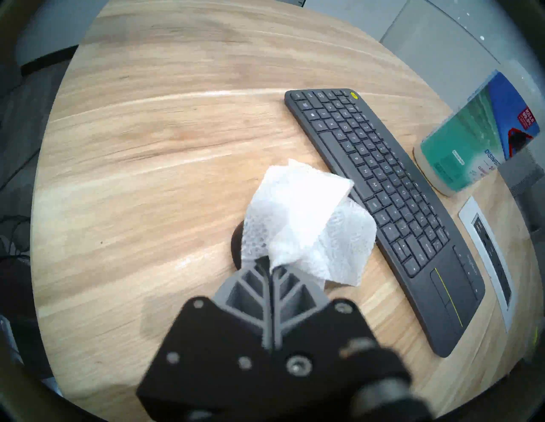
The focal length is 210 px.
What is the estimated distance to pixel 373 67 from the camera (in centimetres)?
48.2

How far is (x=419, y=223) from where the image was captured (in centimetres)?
21.1

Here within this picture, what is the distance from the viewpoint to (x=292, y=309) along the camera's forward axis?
0.077 metres

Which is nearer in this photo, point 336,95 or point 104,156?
point 104,156

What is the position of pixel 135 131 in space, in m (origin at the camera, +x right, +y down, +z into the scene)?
(-0.120, -0.066, 0.171)

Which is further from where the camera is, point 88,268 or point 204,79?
point 204,79

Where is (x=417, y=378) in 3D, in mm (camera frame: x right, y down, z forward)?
(135, 158, 146)

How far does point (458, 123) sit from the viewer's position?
0.238 metres

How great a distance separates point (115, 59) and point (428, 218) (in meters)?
0.420

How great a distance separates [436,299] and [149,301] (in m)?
0.250

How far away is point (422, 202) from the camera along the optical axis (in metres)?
0.228

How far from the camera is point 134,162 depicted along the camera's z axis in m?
0.158

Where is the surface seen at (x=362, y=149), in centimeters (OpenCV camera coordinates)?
(10.9, -6.6, 23.7)

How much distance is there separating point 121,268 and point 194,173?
0.090 meters

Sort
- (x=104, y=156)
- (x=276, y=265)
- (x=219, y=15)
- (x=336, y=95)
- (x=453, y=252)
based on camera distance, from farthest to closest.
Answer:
(x=219, y=15), (x=336, y=95), (x=453, y=252), (x=104, y=156), (x=276, y=265)

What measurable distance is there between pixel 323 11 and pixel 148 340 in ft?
7.580

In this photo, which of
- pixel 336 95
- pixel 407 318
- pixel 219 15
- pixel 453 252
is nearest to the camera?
pixel 407 318

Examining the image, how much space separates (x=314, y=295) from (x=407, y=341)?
0.164m

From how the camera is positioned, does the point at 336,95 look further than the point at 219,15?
No

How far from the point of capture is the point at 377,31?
1.898m

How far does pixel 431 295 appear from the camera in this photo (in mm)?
176

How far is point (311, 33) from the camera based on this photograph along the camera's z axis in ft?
1.488

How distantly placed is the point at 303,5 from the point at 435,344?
7.085 ft
